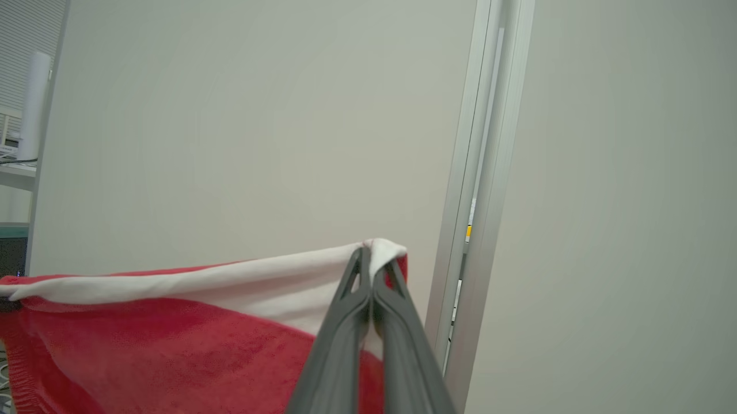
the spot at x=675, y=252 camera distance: 0.301 meters
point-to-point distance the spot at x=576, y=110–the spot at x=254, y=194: 0.459 meters
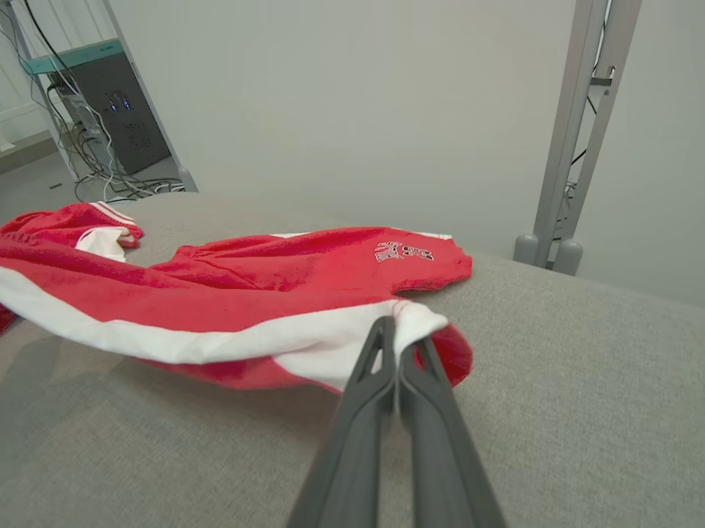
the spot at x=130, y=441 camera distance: 0.256 meters
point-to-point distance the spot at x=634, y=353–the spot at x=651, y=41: 0.384 meters
